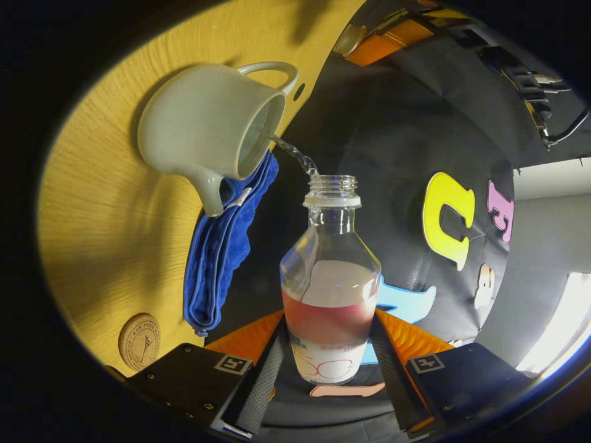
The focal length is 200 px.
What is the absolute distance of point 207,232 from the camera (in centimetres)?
22.5

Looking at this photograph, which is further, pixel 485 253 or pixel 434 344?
pixel 485 253

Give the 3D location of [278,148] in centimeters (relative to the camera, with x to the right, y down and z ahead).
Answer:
(-5.0, -21.7, 49.3)

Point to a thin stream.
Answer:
(295,154)

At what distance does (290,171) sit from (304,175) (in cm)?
3.8

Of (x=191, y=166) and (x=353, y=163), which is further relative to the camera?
(x=353, y=163)

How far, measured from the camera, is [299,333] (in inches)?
3.85

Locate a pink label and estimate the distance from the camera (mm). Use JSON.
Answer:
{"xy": [330, 323], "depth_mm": 87}

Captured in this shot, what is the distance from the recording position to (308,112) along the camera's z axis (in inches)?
20.77

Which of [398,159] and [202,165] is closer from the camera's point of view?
[202,165]

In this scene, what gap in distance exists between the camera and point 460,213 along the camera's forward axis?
0.543 metres

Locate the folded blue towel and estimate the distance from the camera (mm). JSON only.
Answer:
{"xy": [223, 247], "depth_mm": 237}

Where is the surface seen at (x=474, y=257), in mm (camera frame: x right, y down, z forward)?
(732, 168, 561)

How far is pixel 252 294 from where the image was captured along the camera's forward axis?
0.443m

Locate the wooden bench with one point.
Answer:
[106,215]

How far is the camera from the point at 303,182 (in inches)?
19.33

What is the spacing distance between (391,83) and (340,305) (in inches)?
36.78

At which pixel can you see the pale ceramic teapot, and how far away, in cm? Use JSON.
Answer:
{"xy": [211, 123], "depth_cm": 7.0}

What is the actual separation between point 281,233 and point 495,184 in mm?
1151

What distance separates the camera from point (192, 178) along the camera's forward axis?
0.088 meters

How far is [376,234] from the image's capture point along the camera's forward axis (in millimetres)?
486

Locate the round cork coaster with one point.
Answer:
(140, 342)

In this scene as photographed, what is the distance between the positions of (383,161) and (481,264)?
0.708 m
